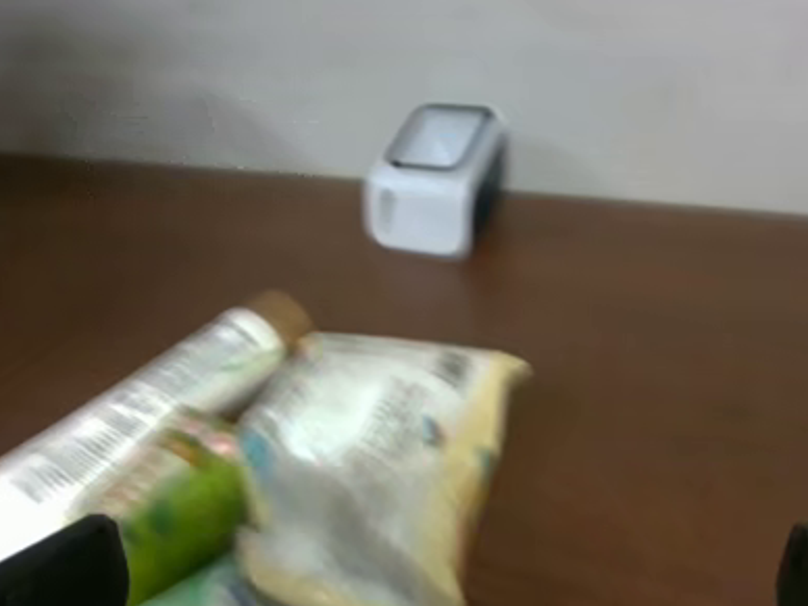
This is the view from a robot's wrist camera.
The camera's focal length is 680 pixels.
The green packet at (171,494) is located 23 centimeters from the end effector's fingertips.
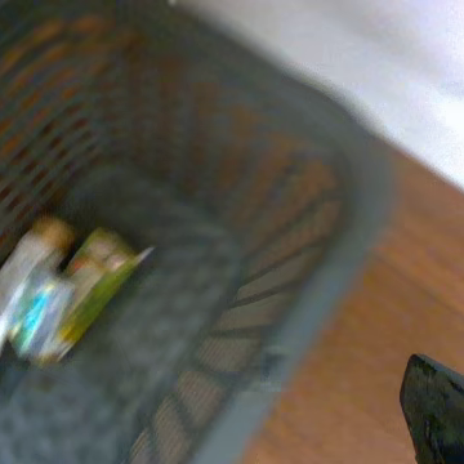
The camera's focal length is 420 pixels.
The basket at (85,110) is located 37 centimeters from the end effector's fingertips.
